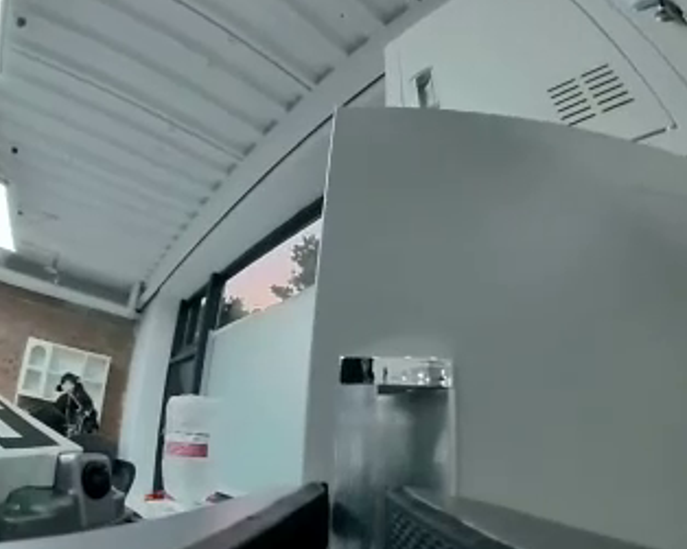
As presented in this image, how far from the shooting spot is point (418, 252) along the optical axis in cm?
13.5

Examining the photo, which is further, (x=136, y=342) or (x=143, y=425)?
(x=136, y=342)

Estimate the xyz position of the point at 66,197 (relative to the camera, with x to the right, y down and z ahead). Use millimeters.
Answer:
(-2347, -721, 2397)

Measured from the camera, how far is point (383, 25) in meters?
1.390

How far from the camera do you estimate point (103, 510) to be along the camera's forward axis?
0.355 ft

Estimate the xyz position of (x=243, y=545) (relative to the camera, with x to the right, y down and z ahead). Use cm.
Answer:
(-2.4, 6.0, 5.8)

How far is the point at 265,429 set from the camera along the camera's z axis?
5.571 ft

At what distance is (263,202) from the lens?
2149 mm

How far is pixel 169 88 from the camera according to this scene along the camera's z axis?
1.681 m

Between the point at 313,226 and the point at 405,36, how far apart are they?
159.1 cm

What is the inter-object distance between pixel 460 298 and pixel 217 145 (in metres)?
2.291

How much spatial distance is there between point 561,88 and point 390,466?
353 mm

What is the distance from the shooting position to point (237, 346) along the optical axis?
2311 mm

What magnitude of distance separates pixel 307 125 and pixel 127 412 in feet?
11.663

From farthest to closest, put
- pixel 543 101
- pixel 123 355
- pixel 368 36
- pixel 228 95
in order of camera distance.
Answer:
pixel 123 355
pixel 228 95
pixel 368 36
pixel 543 101

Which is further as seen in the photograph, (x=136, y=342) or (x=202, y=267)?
(x=136, y=342)

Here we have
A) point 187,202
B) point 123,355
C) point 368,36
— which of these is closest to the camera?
point 368,36

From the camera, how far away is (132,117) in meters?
1.814

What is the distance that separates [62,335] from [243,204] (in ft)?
10.169

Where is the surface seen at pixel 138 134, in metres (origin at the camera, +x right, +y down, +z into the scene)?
(-1.315, -0.934, 1.938)

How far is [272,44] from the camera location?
149.5 centimetres

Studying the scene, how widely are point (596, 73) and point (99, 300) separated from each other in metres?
4.637
